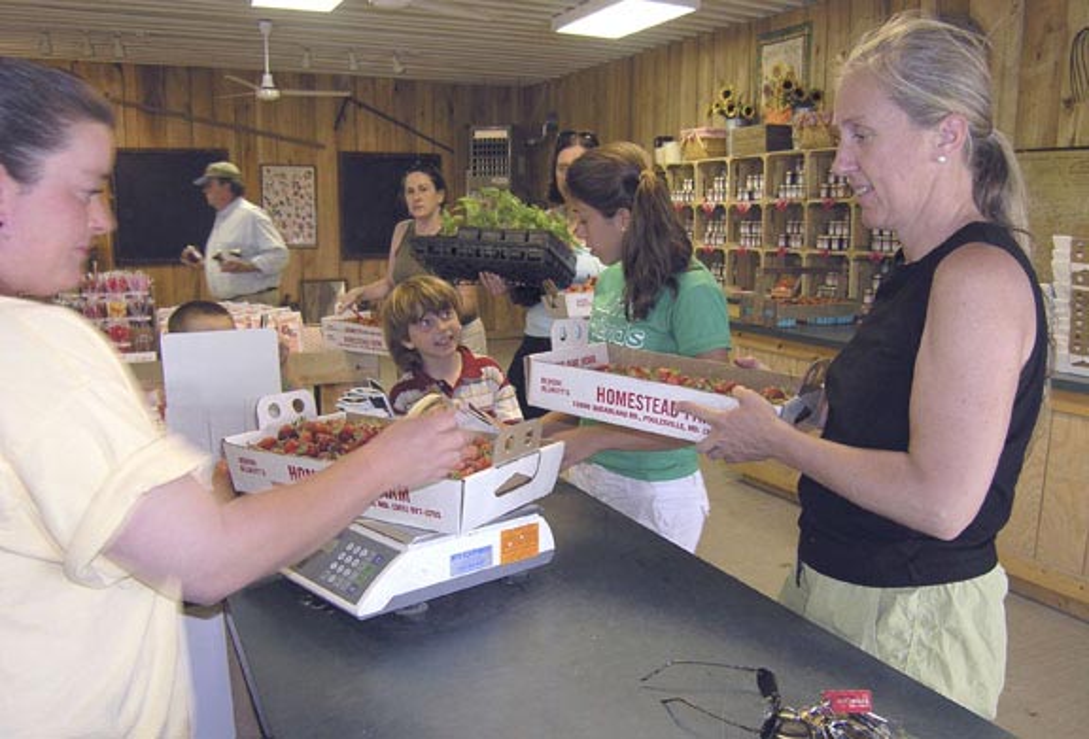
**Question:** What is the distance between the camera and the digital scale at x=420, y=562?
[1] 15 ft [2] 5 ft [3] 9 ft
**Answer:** 2

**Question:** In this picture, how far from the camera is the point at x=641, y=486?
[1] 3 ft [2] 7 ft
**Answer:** 2

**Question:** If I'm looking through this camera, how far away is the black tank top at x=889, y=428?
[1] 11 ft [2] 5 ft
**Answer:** 2

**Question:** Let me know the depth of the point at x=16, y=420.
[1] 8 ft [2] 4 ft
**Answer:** 2

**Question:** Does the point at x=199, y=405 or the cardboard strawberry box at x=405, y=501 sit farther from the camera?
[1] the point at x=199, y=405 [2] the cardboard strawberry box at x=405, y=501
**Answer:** 1

